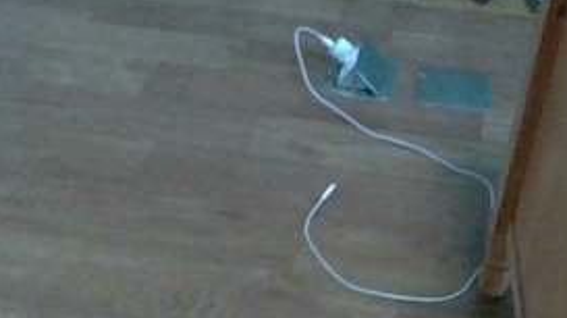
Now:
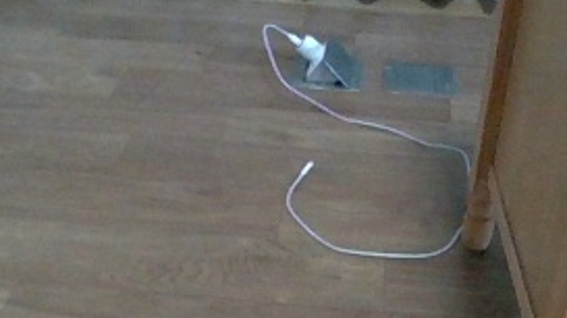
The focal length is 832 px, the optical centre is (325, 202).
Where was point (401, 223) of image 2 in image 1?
[419, 258]
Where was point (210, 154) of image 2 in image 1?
[233, 168]
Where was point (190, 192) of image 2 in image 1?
[209, 211]
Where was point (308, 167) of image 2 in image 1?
[330, 189]
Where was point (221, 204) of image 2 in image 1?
[239, 227]
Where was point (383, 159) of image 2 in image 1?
[407, 181]
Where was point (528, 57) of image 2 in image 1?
[552, 135]
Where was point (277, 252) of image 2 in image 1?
[291, 285]
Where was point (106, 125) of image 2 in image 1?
[132, 129]
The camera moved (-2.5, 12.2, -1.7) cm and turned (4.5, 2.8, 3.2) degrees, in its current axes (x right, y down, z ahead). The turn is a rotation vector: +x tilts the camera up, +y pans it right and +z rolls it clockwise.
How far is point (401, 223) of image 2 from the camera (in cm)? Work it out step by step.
In image 1: (419, 258)
Lens distortion: small
With the camera's turn undone = (419, 258) rotated by (-4.5, -2.8, -3.2) degrees = (383, 319)
Shift in y = 319 - 223 = 96 px
Pixels from centre = 319 - 202 = 117 px
Depth = (focal length × move down - pixels from centre × move ahead) / shift = (832 × 12.2 - 117 × (-1.7)) / 96 = (10150.4 - (-198.9)) / 96 = 10349.3 / 96 = 107.8 cm
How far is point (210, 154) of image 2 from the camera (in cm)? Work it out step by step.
In image 1: (233, 168)
Lens distortion: small
With the camera's turn undone = (233, 168) rotated by (-4.5, -2.8, -3.2) degrees = (192, 240)
Shift in y = 240 - 154 = 86 px
Pixels from centre = 240 - 202 = 38 px
Depth = (focal length × move down - pixels from centre × move ahead) / shift = (832 × 12.2 - 38 × (-1.7)) / 86 = (10150.4 - (-64.6)) / 86 = 10215 / 86 = 118.8 cm
